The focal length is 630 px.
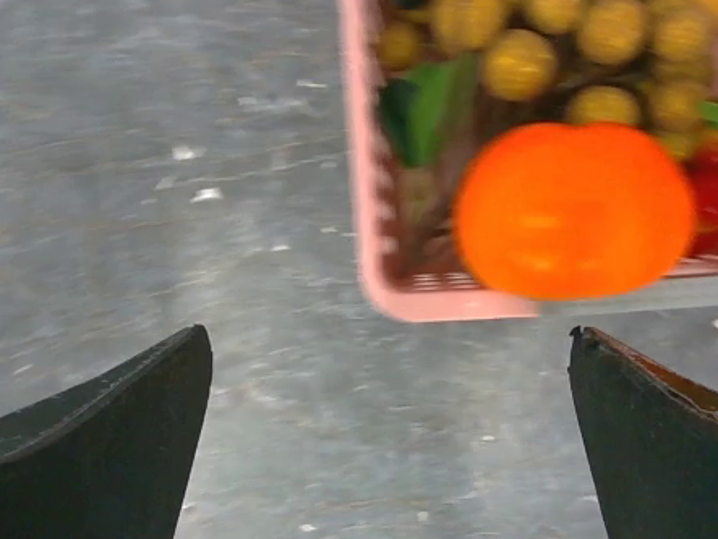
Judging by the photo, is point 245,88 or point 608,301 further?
point 245,88

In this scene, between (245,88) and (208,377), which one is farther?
(245,88)

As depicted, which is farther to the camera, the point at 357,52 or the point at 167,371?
the point at 357,52

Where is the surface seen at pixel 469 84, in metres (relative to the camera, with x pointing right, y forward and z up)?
(0.044, 0.249, 0.074)

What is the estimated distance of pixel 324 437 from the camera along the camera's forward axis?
0.33m

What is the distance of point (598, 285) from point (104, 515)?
0.16 m

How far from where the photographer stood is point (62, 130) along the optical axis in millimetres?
334

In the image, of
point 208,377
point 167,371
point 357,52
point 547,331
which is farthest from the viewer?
point 547,331

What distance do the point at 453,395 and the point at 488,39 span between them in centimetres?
17.2

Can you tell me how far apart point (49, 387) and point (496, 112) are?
0.870 feet

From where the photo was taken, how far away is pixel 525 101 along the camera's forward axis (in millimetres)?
254

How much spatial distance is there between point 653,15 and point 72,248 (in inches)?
11.61

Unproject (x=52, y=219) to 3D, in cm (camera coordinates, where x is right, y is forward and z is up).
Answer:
(-15.9, 33.6, 2.6)

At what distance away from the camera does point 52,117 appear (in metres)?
0.34

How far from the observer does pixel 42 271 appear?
33.7cm

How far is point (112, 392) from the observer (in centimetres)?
10.3

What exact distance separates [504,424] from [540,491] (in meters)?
0.04

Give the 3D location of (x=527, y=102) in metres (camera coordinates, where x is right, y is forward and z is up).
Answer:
(0.069, 0.255, 0.069)

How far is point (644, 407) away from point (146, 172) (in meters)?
0.29

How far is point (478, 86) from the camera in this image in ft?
0.82

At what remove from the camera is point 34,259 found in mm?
338

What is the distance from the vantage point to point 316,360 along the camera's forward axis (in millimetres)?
325

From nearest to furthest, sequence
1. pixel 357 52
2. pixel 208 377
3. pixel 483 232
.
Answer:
pixel 208 377, pixel 483 232, pixel 357 52
